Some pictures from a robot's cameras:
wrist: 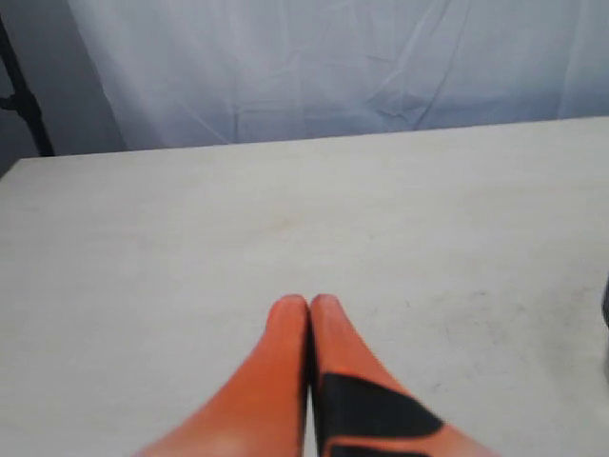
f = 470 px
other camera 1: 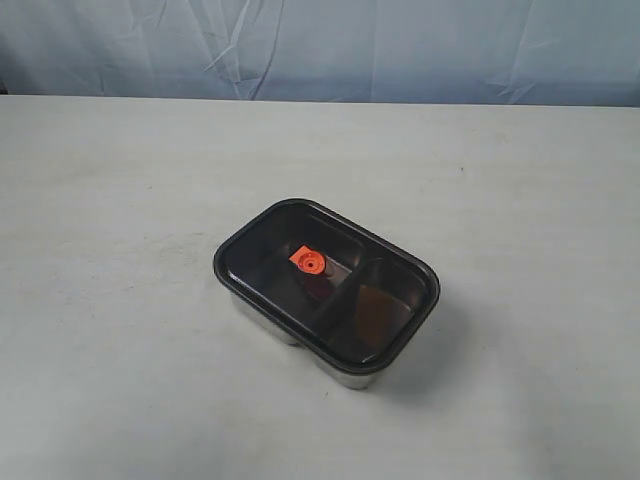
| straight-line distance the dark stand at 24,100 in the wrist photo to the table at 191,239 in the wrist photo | 396 mm |
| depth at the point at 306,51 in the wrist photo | 678 mm |
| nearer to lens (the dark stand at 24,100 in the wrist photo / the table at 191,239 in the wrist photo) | the table |
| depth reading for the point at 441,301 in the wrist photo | 416 mm |
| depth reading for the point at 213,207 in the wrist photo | 564 mm |
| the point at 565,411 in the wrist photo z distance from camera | 327 mm |
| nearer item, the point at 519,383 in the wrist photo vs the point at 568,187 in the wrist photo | the point at 519,383 in the wrist photo |
